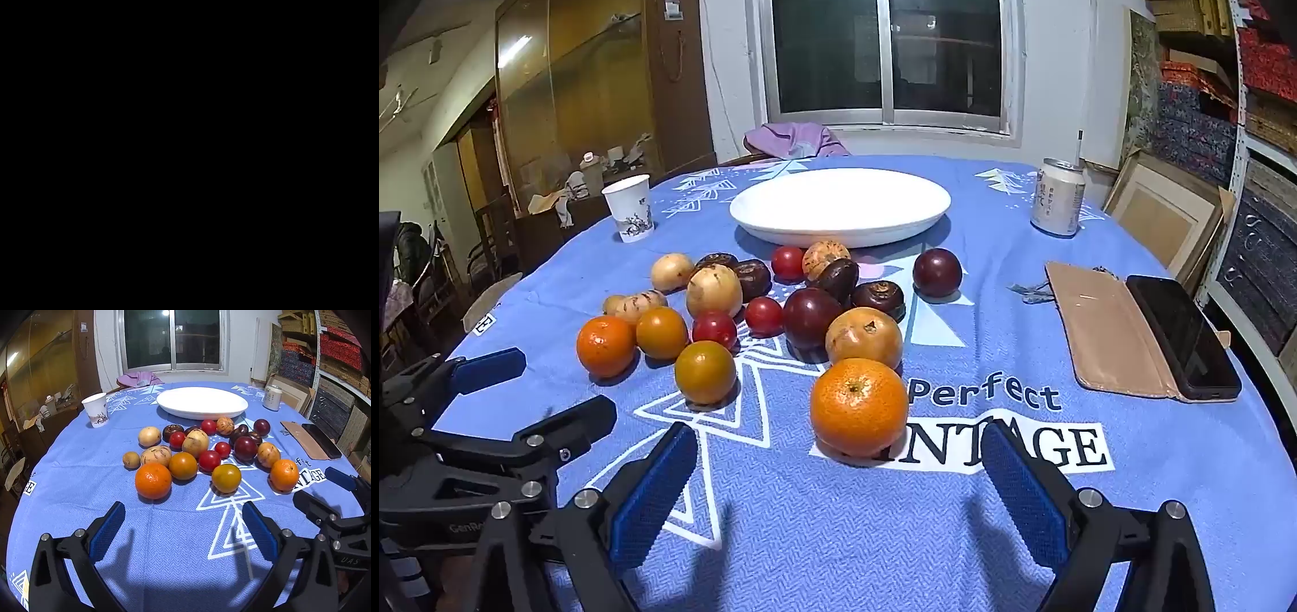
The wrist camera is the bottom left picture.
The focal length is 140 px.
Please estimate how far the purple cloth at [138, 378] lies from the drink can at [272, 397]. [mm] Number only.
1049
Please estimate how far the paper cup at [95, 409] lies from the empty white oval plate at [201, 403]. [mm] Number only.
309
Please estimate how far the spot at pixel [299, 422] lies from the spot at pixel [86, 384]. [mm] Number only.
1483
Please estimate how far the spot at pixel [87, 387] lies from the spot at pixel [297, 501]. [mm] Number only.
1467
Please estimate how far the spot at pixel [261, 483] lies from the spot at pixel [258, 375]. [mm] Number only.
1688
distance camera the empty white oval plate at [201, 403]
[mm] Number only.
412
